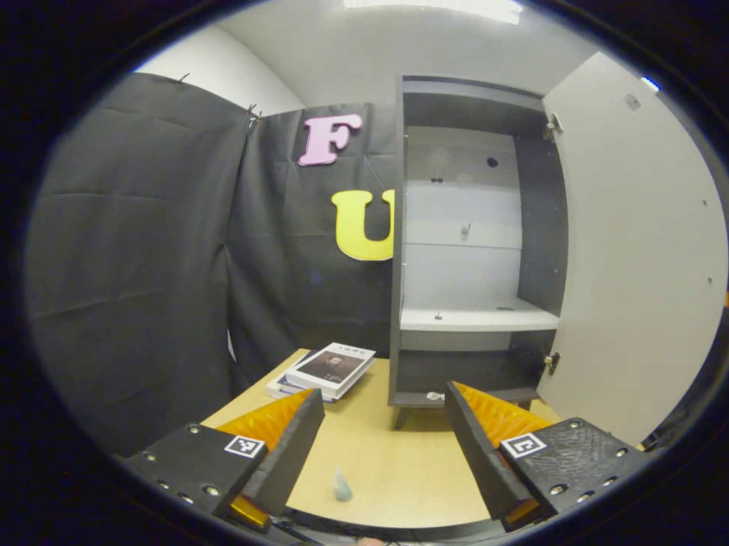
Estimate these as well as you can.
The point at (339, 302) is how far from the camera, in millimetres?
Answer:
About 1003 mm.
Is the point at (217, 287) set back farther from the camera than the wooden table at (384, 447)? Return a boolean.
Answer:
True
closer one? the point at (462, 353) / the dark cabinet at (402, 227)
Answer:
The dark cabinet at (402, 227).
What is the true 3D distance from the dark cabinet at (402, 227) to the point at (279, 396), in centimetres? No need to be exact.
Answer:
About 68 cm.
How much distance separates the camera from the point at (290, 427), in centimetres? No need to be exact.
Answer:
About 9 cm.
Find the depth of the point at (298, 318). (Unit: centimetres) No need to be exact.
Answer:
About 105 cm.
